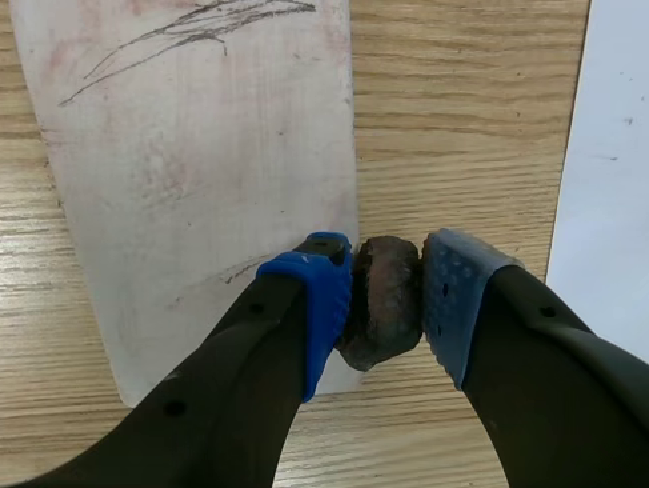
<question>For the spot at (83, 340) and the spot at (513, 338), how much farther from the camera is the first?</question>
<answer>Approximately 0.037 m.</answer>
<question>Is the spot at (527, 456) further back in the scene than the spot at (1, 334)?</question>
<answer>No.</answer>
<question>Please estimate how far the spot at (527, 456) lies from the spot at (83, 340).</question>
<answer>Approximately 0.110 m.</answer>
